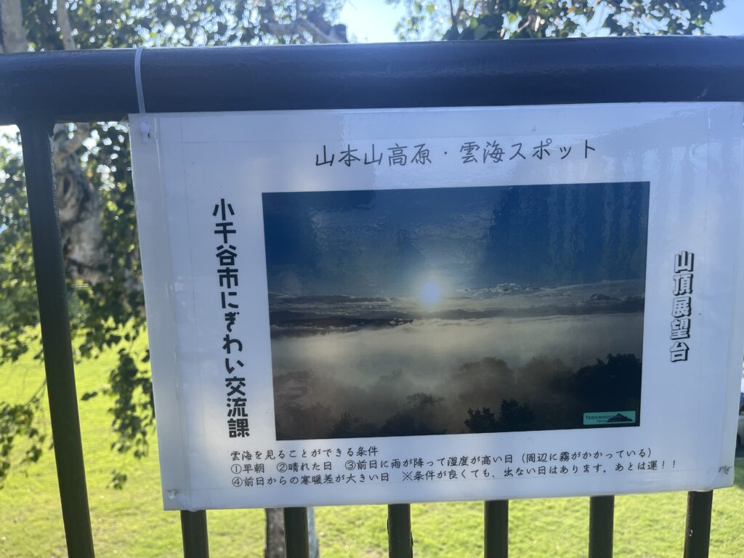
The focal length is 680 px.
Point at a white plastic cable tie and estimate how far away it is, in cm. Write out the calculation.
Location: (141, 93)
Edges: (136, 47), (145, 141)
Apparent size = √((145 - 136)² + (141 - 47)²) = 94 px
Real size ≈ 6.6 cm
Distance = focal length · real size / apparent size = 680 · 6.6 / 94 = 47.7 cm
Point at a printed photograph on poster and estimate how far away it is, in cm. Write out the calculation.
Location: (456, 310)
Edges: (272, 319), (644, 298)
Apparent size = √((644 - 272)² + (319 - 298)²) = 373 px
Real size ≈ 27.5 cm
Distance = focal length · real size / apparent size = 680 · 27.5 / 373 = 50.1 cm
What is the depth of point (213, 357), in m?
0.504
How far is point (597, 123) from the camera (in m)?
0.486
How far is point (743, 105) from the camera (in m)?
0.491
